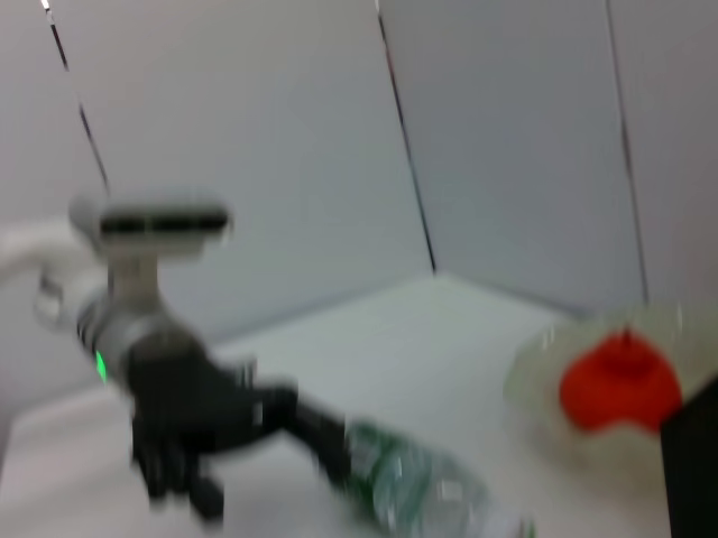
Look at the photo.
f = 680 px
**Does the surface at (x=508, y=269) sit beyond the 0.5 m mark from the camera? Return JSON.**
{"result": true}

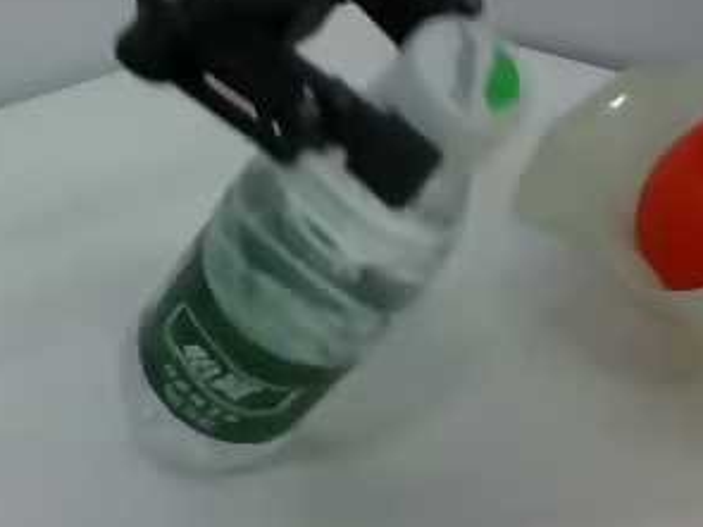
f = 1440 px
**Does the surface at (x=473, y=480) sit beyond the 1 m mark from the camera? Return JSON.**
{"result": false}

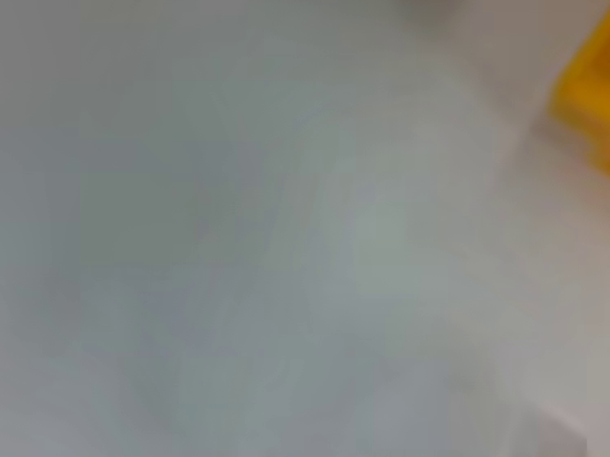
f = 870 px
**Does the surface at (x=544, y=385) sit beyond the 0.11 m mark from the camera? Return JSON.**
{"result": true}

